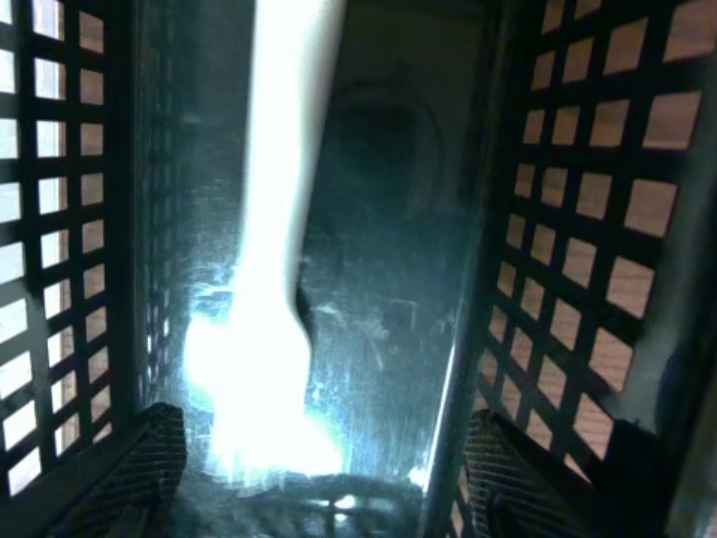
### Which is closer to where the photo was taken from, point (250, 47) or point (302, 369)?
point (250, 47)

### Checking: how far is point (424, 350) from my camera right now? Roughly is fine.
15 cm

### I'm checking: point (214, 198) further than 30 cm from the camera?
no

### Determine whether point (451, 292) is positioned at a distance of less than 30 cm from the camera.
yes

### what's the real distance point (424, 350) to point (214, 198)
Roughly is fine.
8 cm

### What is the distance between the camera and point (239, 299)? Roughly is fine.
15 cm

